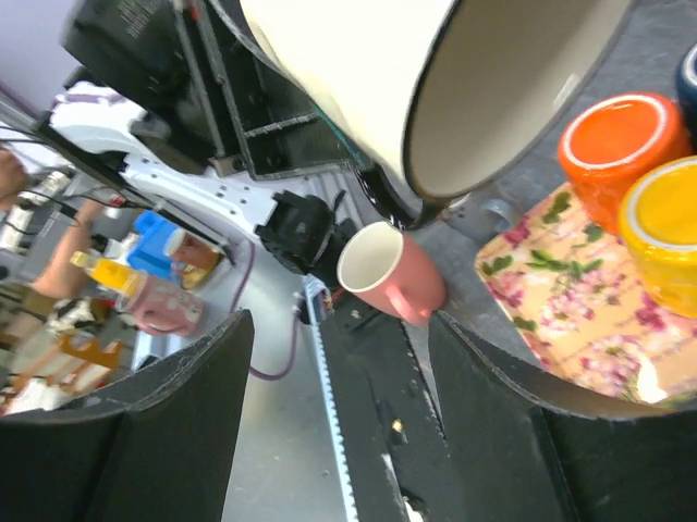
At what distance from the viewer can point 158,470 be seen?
0.238 feet

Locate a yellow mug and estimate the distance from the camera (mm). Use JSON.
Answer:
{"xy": [664, 228], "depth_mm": 266}

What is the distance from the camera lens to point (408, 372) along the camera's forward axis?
0.45m

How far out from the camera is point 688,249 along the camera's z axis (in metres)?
0.25

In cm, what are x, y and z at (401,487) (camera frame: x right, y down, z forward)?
(5.1, 21.0, 39.2)

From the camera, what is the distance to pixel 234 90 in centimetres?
19.6

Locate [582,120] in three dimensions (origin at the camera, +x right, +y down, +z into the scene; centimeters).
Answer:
(19.4, -11.7, 34.7)

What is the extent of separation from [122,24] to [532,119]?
22.9cm

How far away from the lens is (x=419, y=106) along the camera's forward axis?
9.0 centimetres

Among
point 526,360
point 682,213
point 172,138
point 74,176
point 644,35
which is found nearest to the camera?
point 682,213

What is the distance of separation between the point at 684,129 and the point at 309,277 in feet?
1.59

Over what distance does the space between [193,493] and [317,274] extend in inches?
18.68

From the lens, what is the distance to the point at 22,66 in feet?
2.08

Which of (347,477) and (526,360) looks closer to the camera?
(526,360)

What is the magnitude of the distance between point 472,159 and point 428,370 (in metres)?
0.34

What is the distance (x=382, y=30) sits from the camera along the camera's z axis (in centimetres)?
8.6

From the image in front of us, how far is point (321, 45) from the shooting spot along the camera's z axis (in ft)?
0.34

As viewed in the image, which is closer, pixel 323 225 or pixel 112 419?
pixel 112 419

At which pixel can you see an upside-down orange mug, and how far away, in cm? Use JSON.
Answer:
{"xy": [615, 141], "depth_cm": 31.9}
